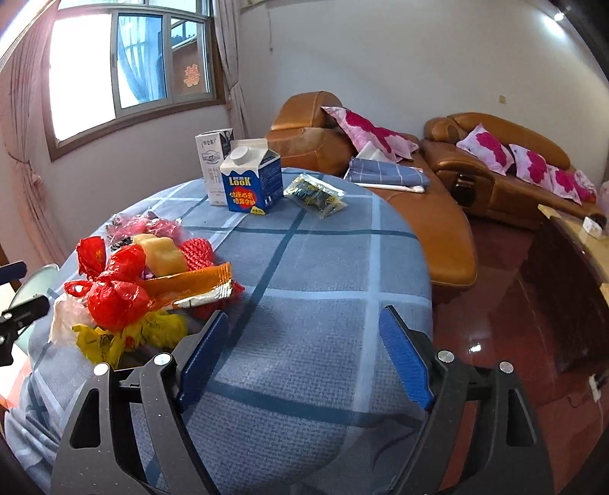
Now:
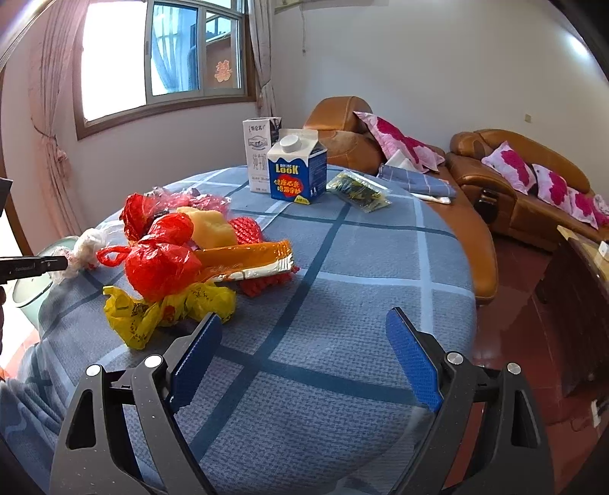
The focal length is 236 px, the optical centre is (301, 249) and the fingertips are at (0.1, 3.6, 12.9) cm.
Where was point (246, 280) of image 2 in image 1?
[192, 308]
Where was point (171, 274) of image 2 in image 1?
[125, 309]
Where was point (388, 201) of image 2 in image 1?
[345, 203]
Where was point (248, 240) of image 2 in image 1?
[197, 263]
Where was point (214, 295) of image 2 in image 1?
[165, 324]
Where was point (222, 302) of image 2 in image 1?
[173, 329]
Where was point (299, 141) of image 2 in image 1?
[249, 152]
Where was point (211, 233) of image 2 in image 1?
[162, 261]
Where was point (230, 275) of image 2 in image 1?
[179, 304]
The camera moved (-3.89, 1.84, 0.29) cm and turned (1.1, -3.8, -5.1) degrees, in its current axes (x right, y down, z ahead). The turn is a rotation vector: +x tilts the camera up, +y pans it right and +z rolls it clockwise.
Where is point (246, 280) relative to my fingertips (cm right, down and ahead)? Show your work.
In image 1: (192, 308)
Lens distortion: too large to triangulate
Depth by eye ≈ 18.8 cm
Right of the camera = (x − centre x) × depth ÷ focal length = (246 − 301) × 18.8 ÷ 236 = -4.4 cm
Down from the camera = (y − centre y) × depth ÷ focal length = (280 − 249) × 18.8 ÷ 236 = 2.5 cm
From the fingertips = (right, down, depth) − fingertips = (-4.4, 2.5, 18.8) − (0.1, 3.6, 12.9) = (-4.5, -1.1, 5.9) cm
Between the fingers? no
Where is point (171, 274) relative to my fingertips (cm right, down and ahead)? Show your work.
In image 1: (125, 309)
Lens distortion: too large to triangulate
Depth by eye ≈ 13.6 cm
Right of the camera ≈ -8.4 cm
Down from the camera ≈ 1.6 cm
From the fingertips = (right, down, depth) − fingertips = (-8.4, 1.6, 13.6) − (0.1, 3.6, 12.9) = (-8.5, -2.0, 0.7) cm
Between the fingers? no
